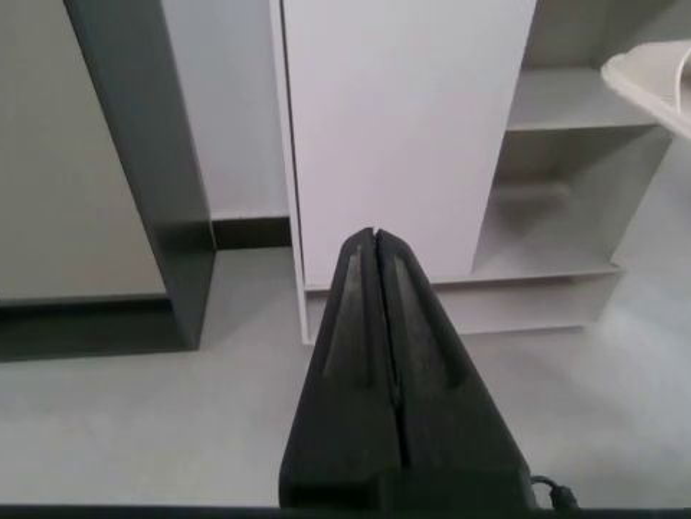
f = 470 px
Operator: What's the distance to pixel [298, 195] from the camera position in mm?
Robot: Depth: 593 mm.
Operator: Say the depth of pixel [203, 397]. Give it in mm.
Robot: Roughly 718 mm from the viewpoint.
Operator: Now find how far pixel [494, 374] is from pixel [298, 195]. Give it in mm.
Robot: It comes to 427 mm.
